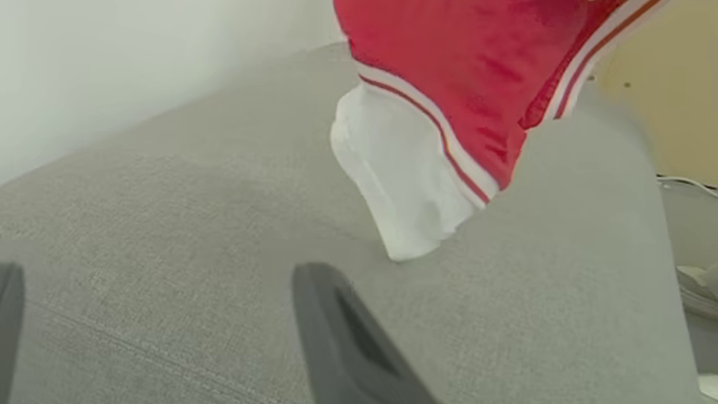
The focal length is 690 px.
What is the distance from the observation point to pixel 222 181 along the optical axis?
21.53 inches

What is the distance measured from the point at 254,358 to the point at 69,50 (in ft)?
1.554

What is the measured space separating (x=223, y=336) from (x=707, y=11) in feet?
6.071

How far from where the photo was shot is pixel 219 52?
107.5 cm

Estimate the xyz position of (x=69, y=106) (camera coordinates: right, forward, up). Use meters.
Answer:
(-0.326, 0.731, 0.110)

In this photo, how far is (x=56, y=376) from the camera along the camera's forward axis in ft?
1.297

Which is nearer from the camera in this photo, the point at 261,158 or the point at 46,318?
the point at 46,318

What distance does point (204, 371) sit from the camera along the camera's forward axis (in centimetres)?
38.8

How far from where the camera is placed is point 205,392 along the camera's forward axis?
0.383 m

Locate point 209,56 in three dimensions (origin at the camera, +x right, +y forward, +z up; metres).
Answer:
(-0.229, 1.051, 0.229)

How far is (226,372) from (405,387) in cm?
32.0

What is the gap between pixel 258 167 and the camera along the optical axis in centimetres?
58.1

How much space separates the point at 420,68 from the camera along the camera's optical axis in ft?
1.357

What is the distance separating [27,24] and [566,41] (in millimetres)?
498

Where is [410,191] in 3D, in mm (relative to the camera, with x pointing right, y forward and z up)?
(30, 446, 6)

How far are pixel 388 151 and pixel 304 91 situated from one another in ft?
1.302

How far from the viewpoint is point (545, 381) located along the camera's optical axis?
0.419m

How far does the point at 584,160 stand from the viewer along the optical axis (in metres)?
0.803

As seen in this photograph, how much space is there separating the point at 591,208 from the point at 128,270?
0.427 metres
